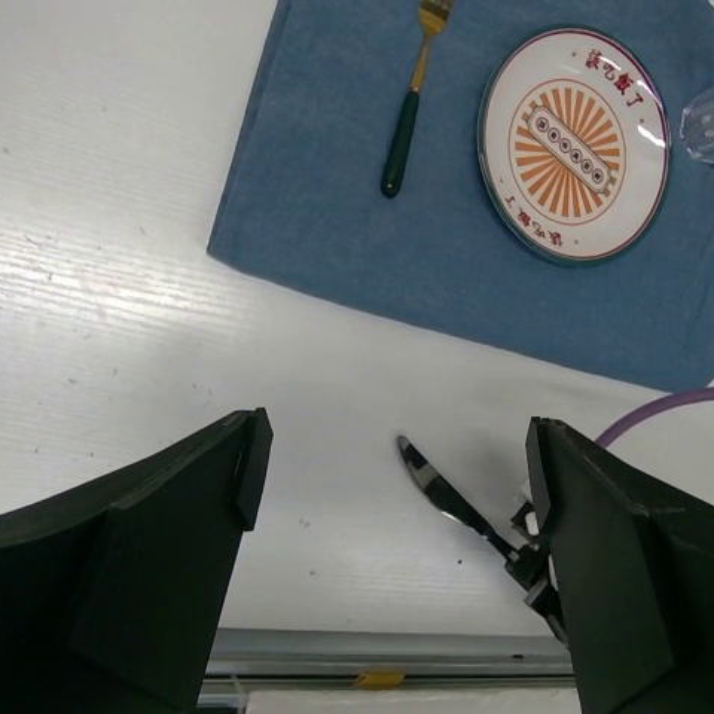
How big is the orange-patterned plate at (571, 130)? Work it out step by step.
Physical size ≈ 19.4 cm
Edge pixels: (547, 32), (601, 258)
Size in pixels = √((601 − 547)² + (258 − 32)²) = 232 px
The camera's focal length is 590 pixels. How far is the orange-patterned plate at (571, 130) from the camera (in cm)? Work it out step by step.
Depth = focal length × physical size / size in pixels = 590 × 19.4 / 232 = 49.3 cm
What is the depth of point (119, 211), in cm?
38.7
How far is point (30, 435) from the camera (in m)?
0.375
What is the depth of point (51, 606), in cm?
6.8
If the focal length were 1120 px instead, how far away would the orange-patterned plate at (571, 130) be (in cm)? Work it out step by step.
Depth = focal length × physical size / size in pixels = 1120 × 19.4 / 232 = 93.7 cm
